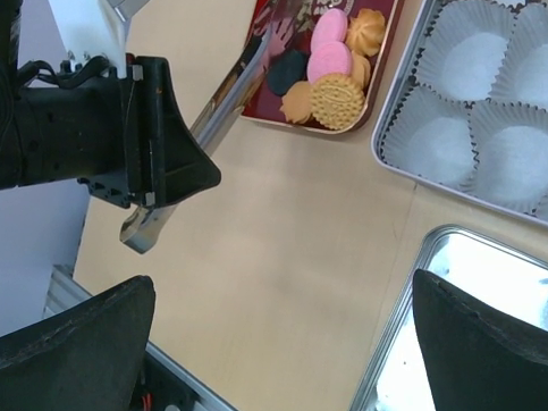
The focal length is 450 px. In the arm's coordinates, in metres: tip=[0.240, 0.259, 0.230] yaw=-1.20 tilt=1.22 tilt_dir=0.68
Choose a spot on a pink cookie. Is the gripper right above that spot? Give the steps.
Pink cookie: at (331, 27)
Spot straight below the gripper: (485, 306)
Gap right in the picture ≈ -0.089 m
Gap up in the picture ≈ 0.236 m
Picture right, in the arm's axes = (cos(yaw), sin(yaw)) = (cos(-1.20), sin(-1.20)) = (0.362, -0.932)
Picture up, in the arm's axes = (-sin(yaw), cos(yaw)) = (0.932, 0.362)
Move = gap right × picture right + gap up × picture up = -0.089 × (0.362, -0.932) + 0.236 × (0.932, 0.362) = (0.188, 0.168) m
Target = tip + move = (0.240, 0.259) + (0.188, 0.168) = (0.428, 0.427) m
Distance to move = √(0.188² + 0.168²) = 0.252 m
Lined up (within 0.02 m)? 0.252 ≥ 0.02, so no
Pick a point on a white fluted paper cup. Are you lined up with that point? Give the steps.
White fluted paper cup: at (546, 73)
Spot straight below the gripper: (485, 306)
Gap right in the picture ≈ 0.059 m
Gap up in the picture ≈ 0.143 m
Picture right, in the arm's axes = (cos(yaw), sin(yaw)) = (cos(-1.20), sin(-1.20)) = (0.362, -0.932)
Picture up, in the arm's axes = (-sin(yaw), cos(yaw)) = (0.932, 0.362)
Move = gap right × picture right + gap up × picture up = 0.059 × (0.362, -0.932) + 0.143 × (0.932, 0.362) = (0.155, -0.003) m
Target = tip + move = (0.240, 0.259) + (0.155, -0.003) = (0.395, 0.256) m
Distance to move = √(0.155² + (-0.003)²) = 0.155 m
Lined up (within 0.02 m)? 0.155 ≥ 0.02, so no
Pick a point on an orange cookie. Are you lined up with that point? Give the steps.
Orange cookie: at (367, 31)
Spot straight below the gripper: (485, 306)
Gap right in the picture ≈ -0.061 m
Gap up in the picture ≈ 0.224 m
Picture right, in the arm's axes = (cos(yaw), sin(yaw)) = (cos(-1.20), sin(-1.20)) = (0.362, -0.932)
Picture up, in the arm's axes = (-sin(yaw), cos(yaw)) = (0.932, 0.362)
Move = gap right × picture right + gap up × picture up = -0.061 × (0.362, -0.932) + 0.224 × (0.932, 0.362) = (0.187, 0.138) m
Target = tip + move = (0.240, 0.259) + (0.187, 0.138) = (0.427, 0.397) m
Distance to move = √(0.187² + 0.138²) = 0.232 m
Lined up (within 0.02 m)? 0.232 ≥ 0.02, so no
